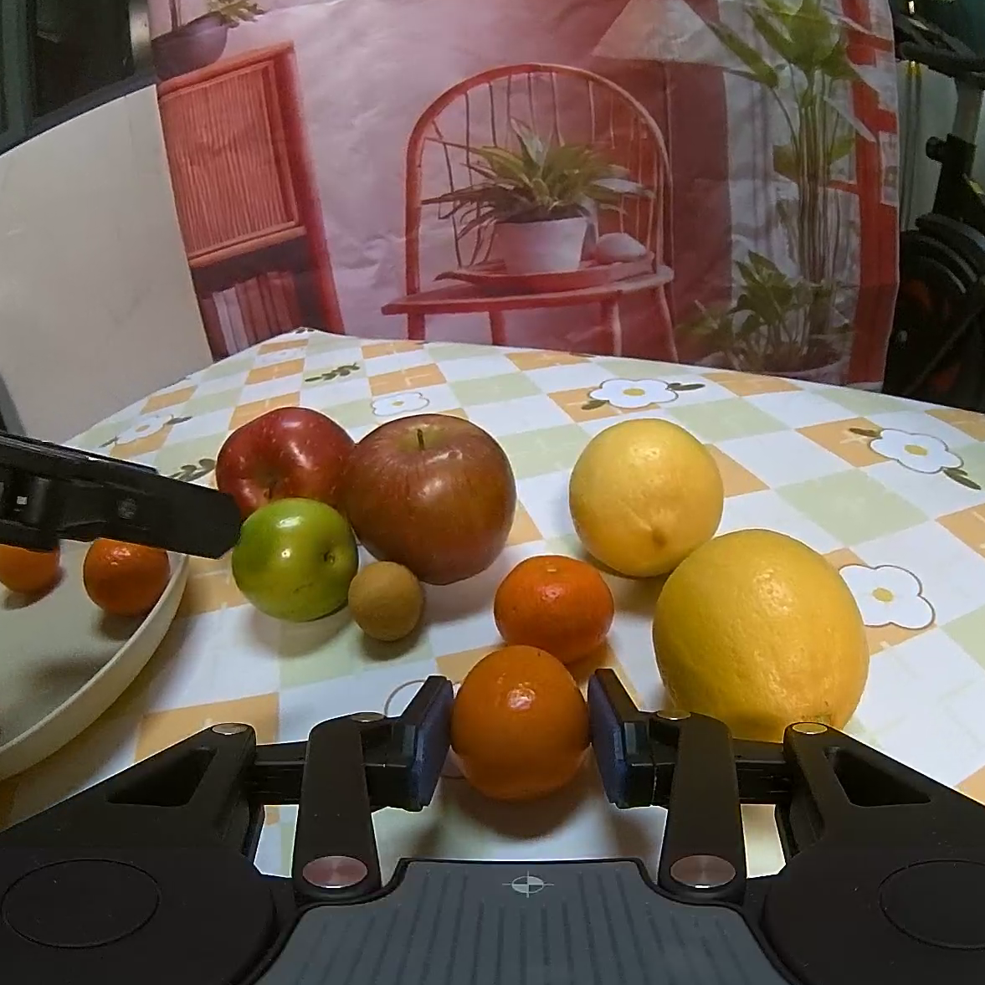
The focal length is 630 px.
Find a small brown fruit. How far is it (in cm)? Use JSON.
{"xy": [387, 600], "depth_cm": 20.5}
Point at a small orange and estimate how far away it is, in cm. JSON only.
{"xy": [520, 724], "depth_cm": 12.8}
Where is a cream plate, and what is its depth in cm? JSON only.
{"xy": [156, 628], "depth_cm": 19.7}
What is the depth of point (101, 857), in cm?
5.0
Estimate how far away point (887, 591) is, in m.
0.206
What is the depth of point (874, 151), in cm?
84.5
